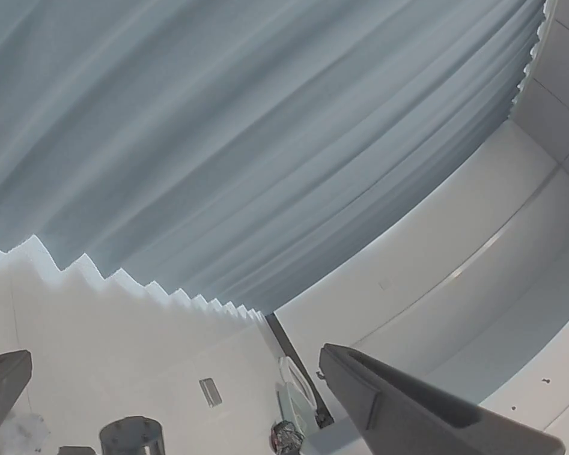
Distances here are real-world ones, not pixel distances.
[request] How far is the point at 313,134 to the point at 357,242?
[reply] ~1.49 m
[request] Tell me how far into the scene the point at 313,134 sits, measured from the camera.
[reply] ~1.00 m
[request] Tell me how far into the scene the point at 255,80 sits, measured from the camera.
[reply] ~0.71 m
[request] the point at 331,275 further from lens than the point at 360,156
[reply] yep
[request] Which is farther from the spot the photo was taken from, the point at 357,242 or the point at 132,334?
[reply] the point at 357,242
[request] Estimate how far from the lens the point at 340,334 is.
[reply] ~2.61 m
